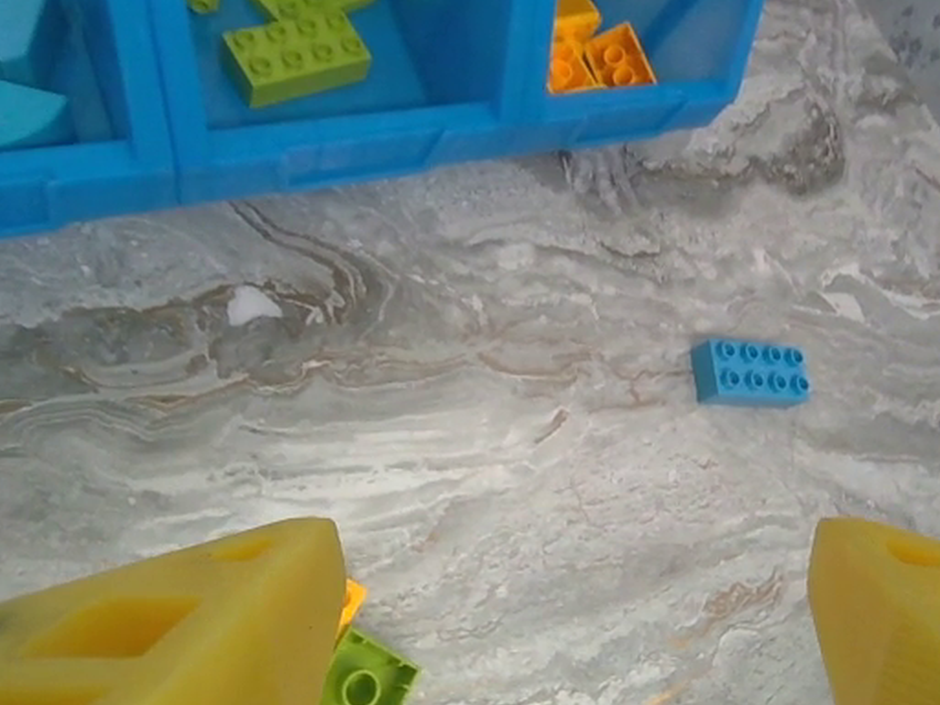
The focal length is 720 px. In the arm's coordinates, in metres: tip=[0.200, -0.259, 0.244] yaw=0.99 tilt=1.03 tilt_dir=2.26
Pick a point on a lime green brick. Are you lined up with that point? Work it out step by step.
Lime green brick: at (286, 59)
Going straight down, the gripper lands at: (313, 646)
Offset right in the image: about -0.061 m
Offset up in the image: about 0.250 m
Image right, in the arm's axes = (cos(yaw), sin(yaw)) = (cos(0.99), sin(0.99)) = (0.549, 0.836)
Image up, in the arm's axes = (-sin(yaw), cos(yaw)) = (-0.836, 0.549)
Move = offset right * image right + offset up * image up = -0.061 * (0.549, 0.836) + 0.250 * (-0.836, 0.549) = (-0.242, 0.086) m
Target = tip + move = (0.200, -0.259) + (-0.242, 0.086) = (-0.042, -0.173) m
Length of the move = sqrt((-0.242)^2 + 0.086^2) = 0.257 m
Lined up (within 0.02 m)? 0.257 >= 0.02, so no
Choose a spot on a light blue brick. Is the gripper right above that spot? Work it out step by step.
Light blue brick: at (737, 374)
Going straight down, the gripper lands at: (313, 646)
Offset right in the image: about 0.191 m
Offset up in the image: about 0.136 m
Image right, in the arm's axes = (cos(yaw), sin(yaw)) = (cos(0.99), sin(0.99)) = (0.549, 0.836)
Image up, in the arm's axes = (-sin(yaw), cos(yaw)) = (-0.836, 0.549)
Move = offset right * image right + offset up * image up = 0.191 * (0.549, 0.836) + 0.136 * (-0.836, 0.549) = (-0.009, 0.234) m
Target = tip + move = (0.200, -0.259) + (-0.009, 0.234) = (0.191, -0.025) m
Length of the move = sqrt((-0.009)^2 + 0.234^2) = 0.234 m
Lined up (within 0.02 m)? 0.234 >= 0.02, so no
